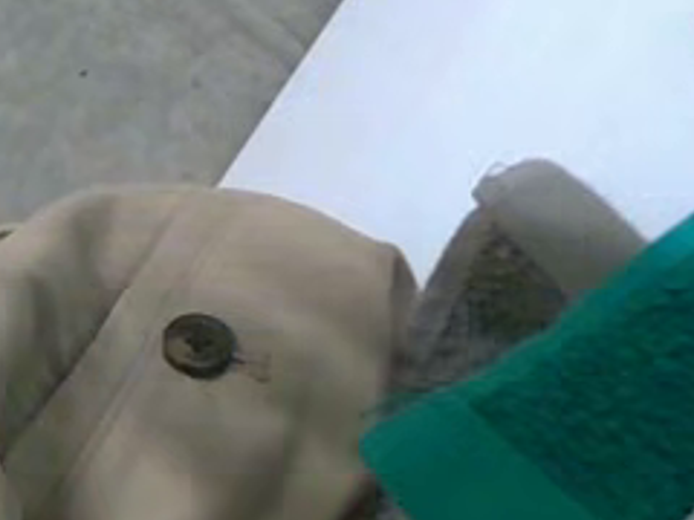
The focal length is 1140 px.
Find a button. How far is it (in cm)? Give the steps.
Position in the image: (200, 345)
Edge pixels: (166, 335), (235, 358)
Size in the image = sqrt((235 - 166)^2 + (358 - 335)^2) = 73 px
Real size: about 1.5 cm
Distance = focal length * real size / size in the image = 1140 * 1.5 / 73 = 23.4 cm
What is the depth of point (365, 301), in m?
0.255
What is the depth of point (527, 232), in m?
0.228
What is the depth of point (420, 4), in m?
0.477
